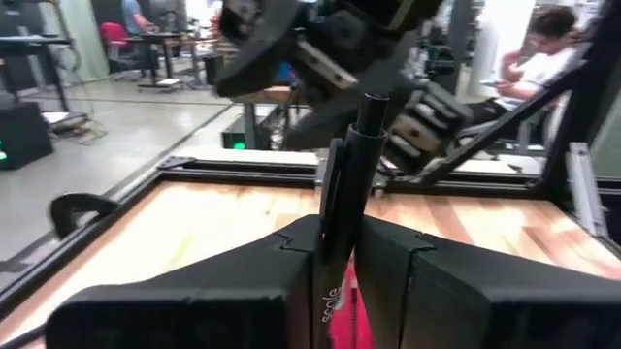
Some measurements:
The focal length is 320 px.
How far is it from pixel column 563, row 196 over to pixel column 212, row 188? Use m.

0.621

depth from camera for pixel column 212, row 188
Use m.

0.583

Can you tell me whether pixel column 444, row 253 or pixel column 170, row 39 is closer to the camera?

pixel column 444, row 253

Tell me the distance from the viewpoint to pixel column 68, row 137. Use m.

3.248

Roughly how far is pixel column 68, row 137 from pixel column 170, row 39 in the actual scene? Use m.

2.378

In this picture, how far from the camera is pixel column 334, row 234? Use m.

0.096

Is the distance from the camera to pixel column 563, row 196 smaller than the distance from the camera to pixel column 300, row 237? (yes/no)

no

